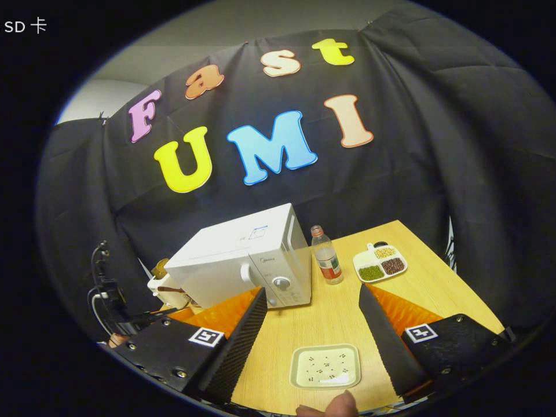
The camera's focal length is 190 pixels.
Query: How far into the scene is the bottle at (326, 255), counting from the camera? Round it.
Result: 46 centimeters
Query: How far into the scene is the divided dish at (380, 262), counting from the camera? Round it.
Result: 48 centimeters
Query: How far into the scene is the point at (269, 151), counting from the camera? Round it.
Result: 72 centimeters
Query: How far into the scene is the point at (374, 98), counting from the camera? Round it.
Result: 60 centimeters
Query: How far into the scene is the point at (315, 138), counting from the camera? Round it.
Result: 69 centimeters
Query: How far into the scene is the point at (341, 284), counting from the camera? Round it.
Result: 48 centimeters
